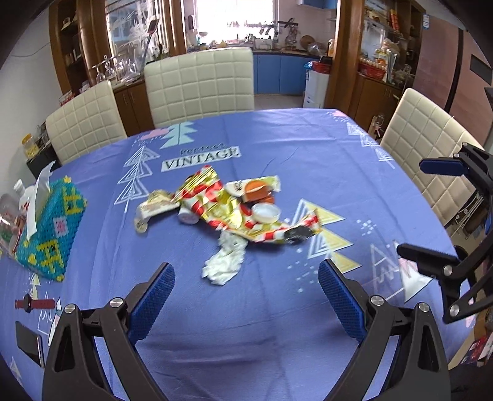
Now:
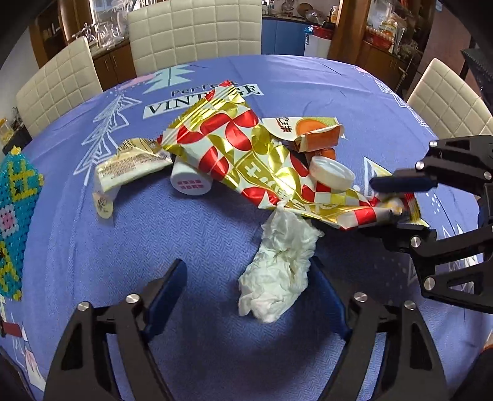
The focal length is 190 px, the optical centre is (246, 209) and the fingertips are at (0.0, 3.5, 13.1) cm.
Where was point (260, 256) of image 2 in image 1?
[218, 253]
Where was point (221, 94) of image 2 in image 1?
[204, 172]
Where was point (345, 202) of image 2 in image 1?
[269, 229]
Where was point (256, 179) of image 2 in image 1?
[218, 217]
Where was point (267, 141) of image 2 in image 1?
[227, 197]
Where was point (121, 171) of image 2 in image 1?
[153, 209]
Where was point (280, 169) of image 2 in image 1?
[232, 212]
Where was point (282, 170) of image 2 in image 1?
[234, 212]
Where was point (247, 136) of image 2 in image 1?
[216, 195]
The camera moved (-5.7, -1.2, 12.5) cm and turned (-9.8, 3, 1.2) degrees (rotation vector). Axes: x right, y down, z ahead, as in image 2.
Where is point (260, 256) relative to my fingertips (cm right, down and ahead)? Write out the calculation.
In image 1: (218, 253)
Lens distortion: small
Without the rotation = (218, 253) rotated by (9.8, -3, -1.2) degrees = (209, 221)
Parallax in x = 209 - 260 = -51 px
Pixels from centre = 209 - 246 = -37 px
Depth = (focal length × move right - pixels from centre × move ahead) / parallax = (190 × (-5.7) - (-37) × 12.5) / (-51) = (-1083 - (-462.5)) / (-51) = -620.5 / (-51) = 12.2 cm
Right of the camera = (x - centre x) × depth / focal length = (260 - 246) × 12.2 / 190 = 0.9 cm
Down from the camera = (y - centre y) × depth / focal length = (256 - 209) × 12.2 / 190 = 3.0 cm
From the fingertips = (right, down, depth) - fingertips = (0.9, 3.0, 12.2) - (0.0, 3.5, 13.1) = (0.9, -0.5, -0.9) cm
Would the fingertips close on that exact spot? yes
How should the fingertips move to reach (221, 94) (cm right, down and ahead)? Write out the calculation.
In image 1: (204, 172)
Lens distortion: too large to triangulate
Depth ≈ 12.0 cm
Right of the camera ≈ -1.9 cm
Down from the camera ≈ -8.5 cm
From the fingertips = (right, down, depth) - fingertips = (-1.9, -8.5, 12.0) - (0.0, 3.5, 13.1) = (-1.9, -12.0, -1.1) cm
Would the fingertips close on that exact spot? no
